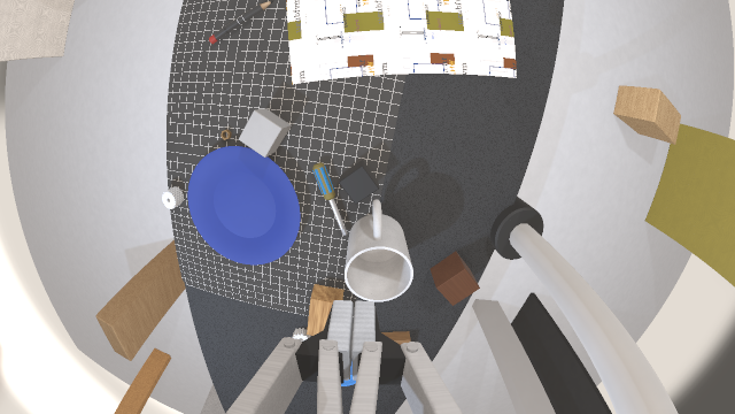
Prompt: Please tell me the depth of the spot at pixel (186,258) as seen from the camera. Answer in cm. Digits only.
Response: 40.5

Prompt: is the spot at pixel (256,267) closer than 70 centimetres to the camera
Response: yes

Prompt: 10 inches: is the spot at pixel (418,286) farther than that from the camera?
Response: yes

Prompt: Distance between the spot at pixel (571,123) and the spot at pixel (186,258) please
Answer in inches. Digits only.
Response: 68.7

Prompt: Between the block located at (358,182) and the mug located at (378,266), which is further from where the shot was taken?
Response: mug

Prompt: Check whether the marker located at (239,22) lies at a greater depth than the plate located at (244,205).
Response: no

